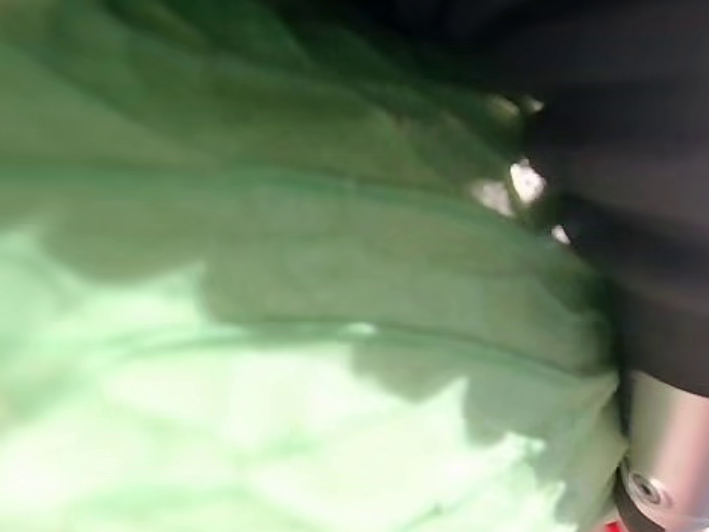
> What depth does the camera see the point at (406, 369) at, in millimetres? Just the number.
69
> What's the depth of the point at (274, 344) in this frame, in millimetres? Just the number.
64
> Does the point at (680, 20) appear closer to the camera than the point at (580, 234) in this picture? Answer yes or no.
Yes
> Quick one: depth of the point at (635, 208), in millimetres? Just the number.
67
> So how far is the point at (680, 20) from the point at (635, 208), in millimetres? Just the number.
27
> How far is the point at (352, 168) from where the picture was taken, in millimetres? Just the number.
70
> Distance of the point at (134, 266) from the lens, in millimetres? Just the number.
59
> Between the point at (352, 168) and the point at (406, 369), how far is it, in millimetres? Just the number.
30
